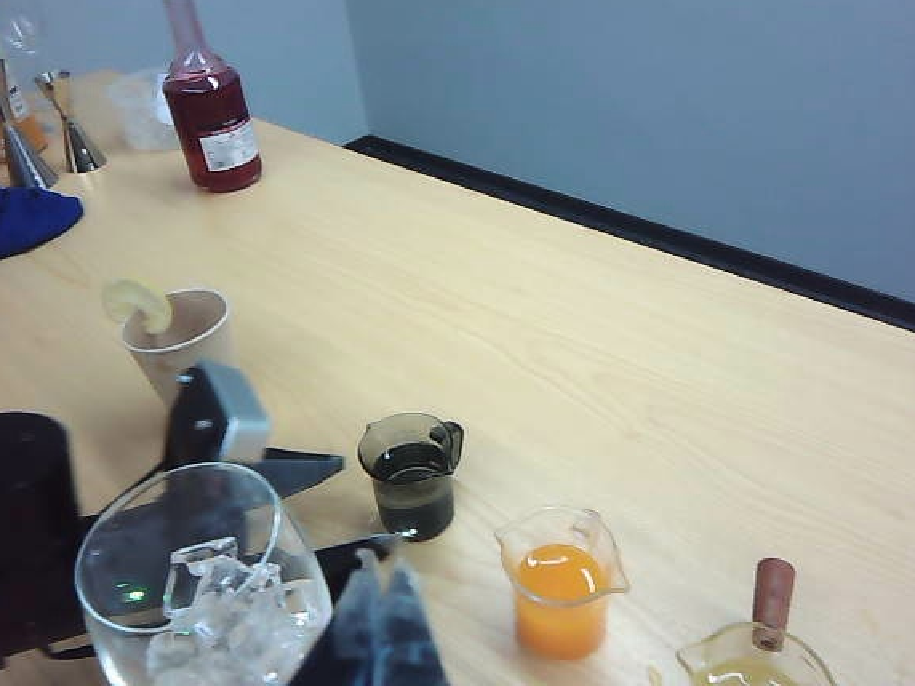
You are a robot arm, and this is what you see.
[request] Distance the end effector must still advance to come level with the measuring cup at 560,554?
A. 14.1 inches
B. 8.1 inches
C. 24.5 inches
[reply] B
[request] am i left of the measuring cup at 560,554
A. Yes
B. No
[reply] A
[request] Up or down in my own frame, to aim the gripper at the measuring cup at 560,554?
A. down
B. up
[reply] A
